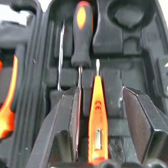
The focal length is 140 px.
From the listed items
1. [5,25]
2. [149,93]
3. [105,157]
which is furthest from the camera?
[5,25]

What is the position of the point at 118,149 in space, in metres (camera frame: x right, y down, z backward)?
(0.032, 0.059, -0.123)

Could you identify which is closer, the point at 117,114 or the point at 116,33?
the point at 117,114

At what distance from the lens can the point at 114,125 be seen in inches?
5.21

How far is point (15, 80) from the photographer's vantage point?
0.150 meters

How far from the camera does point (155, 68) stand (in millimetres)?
141

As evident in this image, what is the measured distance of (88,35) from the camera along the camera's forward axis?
0.163 meters

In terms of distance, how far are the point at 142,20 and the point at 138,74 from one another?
7.1 cm

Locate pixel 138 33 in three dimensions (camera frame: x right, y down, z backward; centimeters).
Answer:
(6.6, -6.2, -16.4)

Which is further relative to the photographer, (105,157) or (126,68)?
(126,68)

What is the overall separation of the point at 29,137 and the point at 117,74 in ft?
0.346

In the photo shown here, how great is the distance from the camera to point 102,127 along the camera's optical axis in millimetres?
122

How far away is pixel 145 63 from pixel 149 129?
0.353 ft

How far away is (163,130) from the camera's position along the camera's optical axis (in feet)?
0.203

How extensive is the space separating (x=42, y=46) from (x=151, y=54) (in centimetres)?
12.3

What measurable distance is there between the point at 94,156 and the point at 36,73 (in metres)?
0.101

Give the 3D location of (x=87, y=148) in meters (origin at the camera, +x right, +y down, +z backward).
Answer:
(0.003, 0.061, -0.129)

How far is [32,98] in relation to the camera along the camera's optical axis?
0.141 metres

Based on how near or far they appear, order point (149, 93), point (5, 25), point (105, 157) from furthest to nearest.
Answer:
point (5, 25) → point (149, 93) → point (105, 157)

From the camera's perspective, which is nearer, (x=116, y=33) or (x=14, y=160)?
(x=14, y=160)

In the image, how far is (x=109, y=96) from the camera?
0.137m

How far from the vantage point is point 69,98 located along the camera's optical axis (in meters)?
0.130
